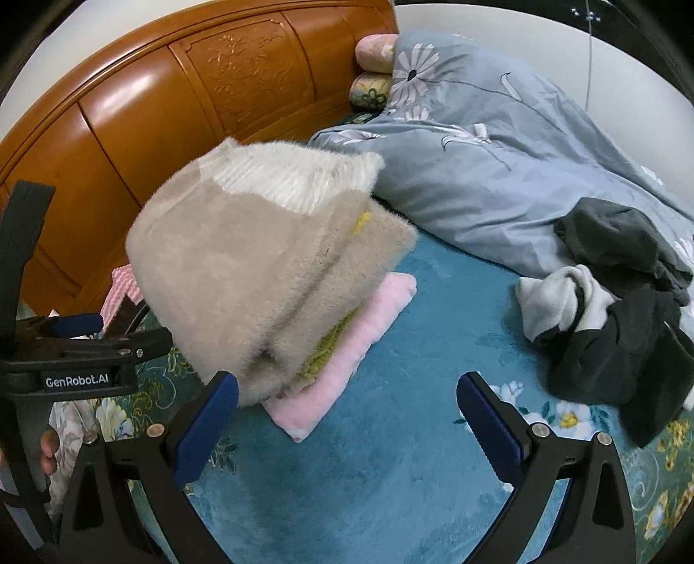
(1) Need the closer of pixel (282, 81) and pixel (382, 488) to the camera.
Solution: pixel (382, 488)
(2) By what amount is pixel (139, 411) deeper than pixel (395, 245)? Measure in mm.
Solution: 141
(3) Need to know if pixel (287, 287) is further from the camera than pixel (431, 181).
Solution: no
(4) Looking at this photo, what's the depth of pixel (399, 322)? Measure in mm.
Solution: 349
